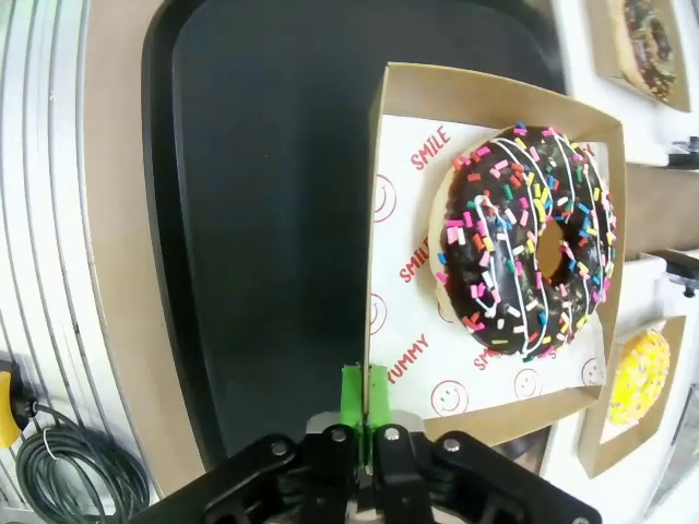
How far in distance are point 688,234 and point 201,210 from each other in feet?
1.537

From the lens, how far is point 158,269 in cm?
17.8

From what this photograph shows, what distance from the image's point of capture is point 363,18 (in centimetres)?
19.1

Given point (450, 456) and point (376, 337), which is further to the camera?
point (376, 337)

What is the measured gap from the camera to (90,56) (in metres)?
0.154

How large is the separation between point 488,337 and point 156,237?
15.3 centimetres

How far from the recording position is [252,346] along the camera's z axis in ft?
0.690

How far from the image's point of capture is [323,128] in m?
0.199

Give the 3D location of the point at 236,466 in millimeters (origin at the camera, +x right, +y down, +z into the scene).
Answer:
(-29, 49, 88)

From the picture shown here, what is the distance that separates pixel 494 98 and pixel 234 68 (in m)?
0.133

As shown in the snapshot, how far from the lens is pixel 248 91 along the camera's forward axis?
184mm

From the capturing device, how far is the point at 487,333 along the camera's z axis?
4.78 inches

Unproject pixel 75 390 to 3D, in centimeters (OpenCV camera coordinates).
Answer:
(-27.5, 12.0, 31.4)

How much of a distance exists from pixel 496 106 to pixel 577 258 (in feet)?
0.204

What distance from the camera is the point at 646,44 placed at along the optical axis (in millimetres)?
212

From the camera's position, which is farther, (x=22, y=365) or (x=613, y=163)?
(x=22, y=365)

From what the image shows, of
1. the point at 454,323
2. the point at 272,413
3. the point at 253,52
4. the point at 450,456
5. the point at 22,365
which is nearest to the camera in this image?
the point at 450,456

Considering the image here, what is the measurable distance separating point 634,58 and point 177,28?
12.56 inches

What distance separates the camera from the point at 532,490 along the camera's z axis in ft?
0.250

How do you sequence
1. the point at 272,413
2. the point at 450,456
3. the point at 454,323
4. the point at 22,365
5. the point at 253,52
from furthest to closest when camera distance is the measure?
the point at 22,365 > the point at 272,413 > the point at 253,52 > the point at 454,323 > the point at 450,456

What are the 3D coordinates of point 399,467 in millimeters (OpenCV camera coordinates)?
(12, 47, 85)

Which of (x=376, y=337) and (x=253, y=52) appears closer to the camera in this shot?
(x=376, y=337)

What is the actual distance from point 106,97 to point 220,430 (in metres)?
0.198
